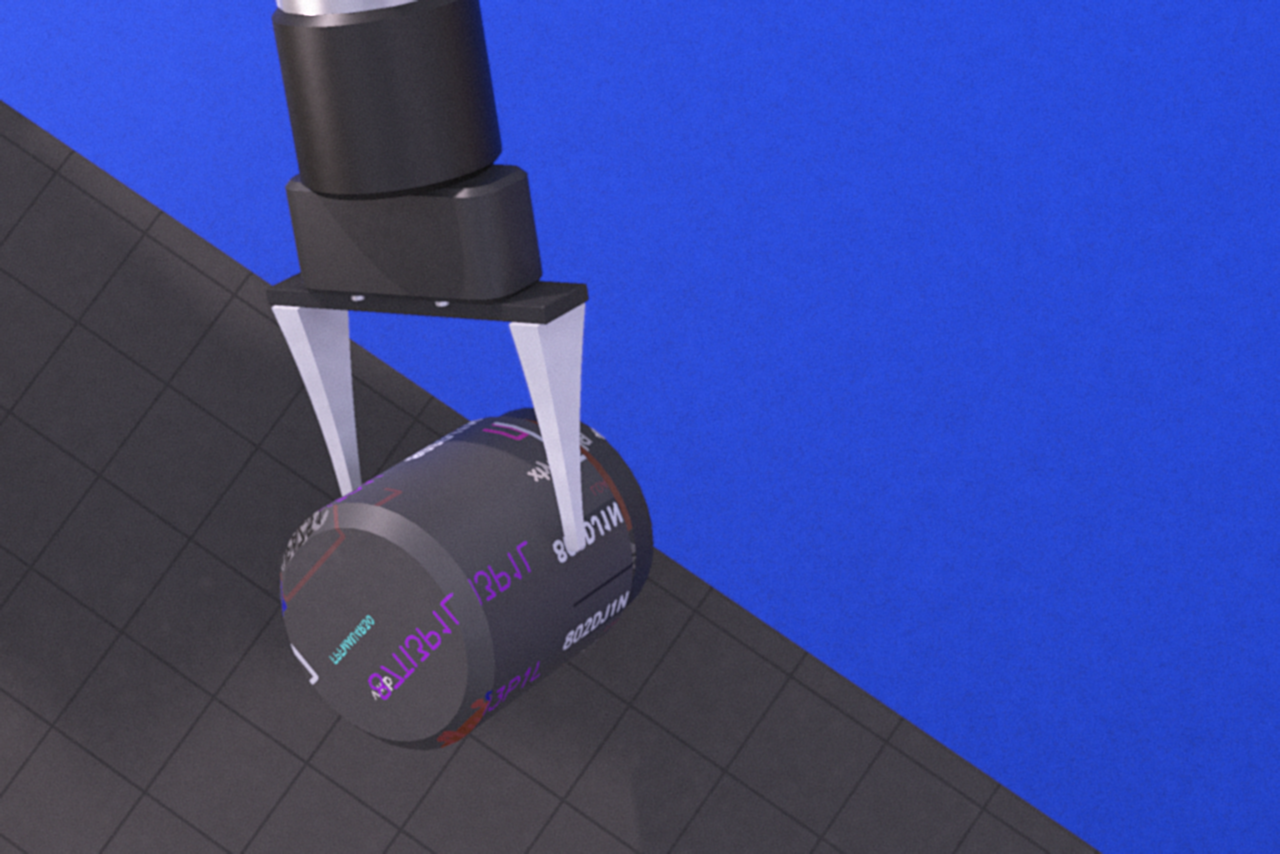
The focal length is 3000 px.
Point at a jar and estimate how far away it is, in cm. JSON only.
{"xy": [460, 580], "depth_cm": 92.7}
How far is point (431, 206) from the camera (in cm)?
92.3
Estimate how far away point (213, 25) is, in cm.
194.6
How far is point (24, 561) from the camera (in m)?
1.105
